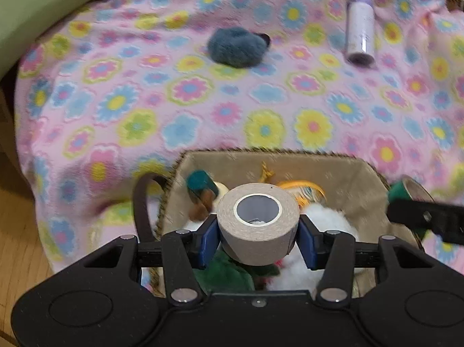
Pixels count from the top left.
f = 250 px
Operator: Which way should the lined wicker basket at 363,185 slide to get closer to the centre of the photo, left or right?
Robot: left
Operator: Splitting the photo down the middle, which half would be wrong to throw away if the part of the lined wicker basket at 363,185 is needed, left or right?
Robot: right
